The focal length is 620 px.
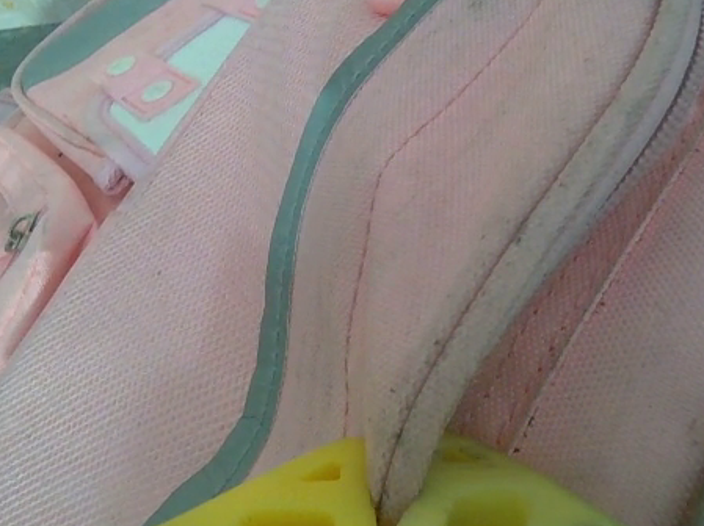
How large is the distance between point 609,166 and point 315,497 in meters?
0.055

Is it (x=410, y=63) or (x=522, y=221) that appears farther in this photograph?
(x=410, y=63)

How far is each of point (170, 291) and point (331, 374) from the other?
59mm

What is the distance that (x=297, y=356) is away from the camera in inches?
4.60

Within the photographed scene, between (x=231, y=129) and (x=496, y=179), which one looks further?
(x=231, y=129)

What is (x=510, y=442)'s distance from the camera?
0.085 metres

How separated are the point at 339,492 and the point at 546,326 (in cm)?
3.7

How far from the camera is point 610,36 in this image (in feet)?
0.295

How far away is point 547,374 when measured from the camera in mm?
87

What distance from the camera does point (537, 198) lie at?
0.261 ft

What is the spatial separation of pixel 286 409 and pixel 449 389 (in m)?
0.049

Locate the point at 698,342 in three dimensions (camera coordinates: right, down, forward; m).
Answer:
(0.048, 0.011, 0.082)

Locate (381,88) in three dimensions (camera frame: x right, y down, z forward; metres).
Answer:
(0.006, -0.035, 0.123)

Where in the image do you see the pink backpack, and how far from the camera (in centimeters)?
(521, 174), 8.5 centimeters

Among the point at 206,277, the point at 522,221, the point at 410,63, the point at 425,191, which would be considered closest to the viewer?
the point at 522,221

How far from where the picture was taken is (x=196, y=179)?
16.2cm

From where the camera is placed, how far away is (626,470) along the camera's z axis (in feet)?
0.262

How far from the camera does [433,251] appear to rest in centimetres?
8.9
